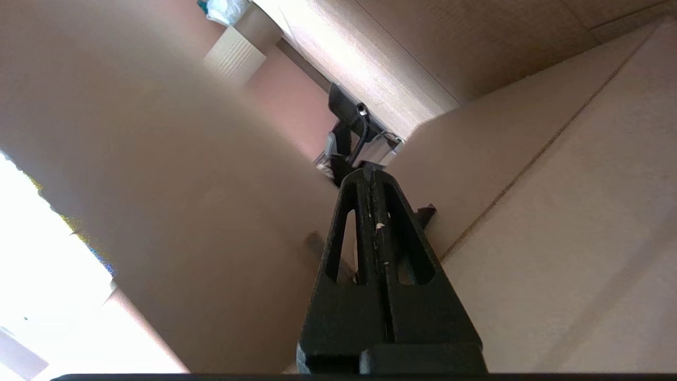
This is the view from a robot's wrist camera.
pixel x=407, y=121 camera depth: 0.694 metres
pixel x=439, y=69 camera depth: 0.305 metres
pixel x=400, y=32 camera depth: 0.301 metres
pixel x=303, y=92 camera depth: 1.462 metres
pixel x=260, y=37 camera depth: 1.147 metres
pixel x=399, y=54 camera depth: 0.353 metres
